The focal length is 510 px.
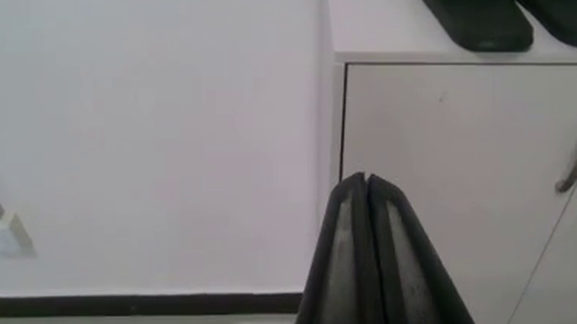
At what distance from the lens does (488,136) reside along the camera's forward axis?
49.2 cm

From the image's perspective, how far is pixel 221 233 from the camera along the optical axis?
100.6 centimetres

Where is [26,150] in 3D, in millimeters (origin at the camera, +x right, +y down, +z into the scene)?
(-444, -17, 888)

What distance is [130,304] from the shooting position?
113.1 cm

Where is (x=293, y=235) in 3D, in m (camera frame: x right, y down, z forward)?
(0.011, 0.149, 1.006)

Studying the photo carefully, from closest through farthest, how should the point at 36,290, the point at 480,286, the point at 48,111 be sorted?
the point at 480,286 → the point at 48,111 → the point at 36,290

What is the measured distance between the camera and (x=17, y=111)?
0.843m

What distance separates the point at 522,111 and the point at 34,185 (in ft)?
2.717

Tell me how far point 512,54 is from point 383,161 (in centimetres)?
15.5

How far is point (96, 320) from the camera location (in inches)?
45.70

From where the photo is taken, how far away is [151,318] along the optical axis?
1.161m

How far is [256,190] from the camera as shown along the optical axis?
3.071 feet

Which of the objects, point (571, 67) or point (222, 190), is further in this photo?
point (222, 190)

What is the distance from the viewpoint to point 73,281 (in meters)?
1.094

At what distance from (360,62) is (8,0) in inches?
21.87

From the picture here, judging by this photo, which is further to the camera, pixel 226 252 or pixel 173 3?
pixel 226 252

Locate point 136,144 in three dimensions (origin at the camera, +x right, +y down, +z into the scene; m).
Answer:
(-0.258, -0.028, 0.880)

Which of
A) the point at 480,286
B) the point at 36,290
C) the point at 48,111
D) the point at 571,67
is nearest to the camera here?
the point at 571,67

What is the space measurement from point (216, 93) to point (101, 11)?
19.6cm

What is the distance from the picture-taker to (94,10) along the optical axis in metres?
0.746

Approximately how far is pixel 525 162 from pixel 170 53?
529 mm

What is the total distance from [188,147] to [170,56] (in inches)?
6.44
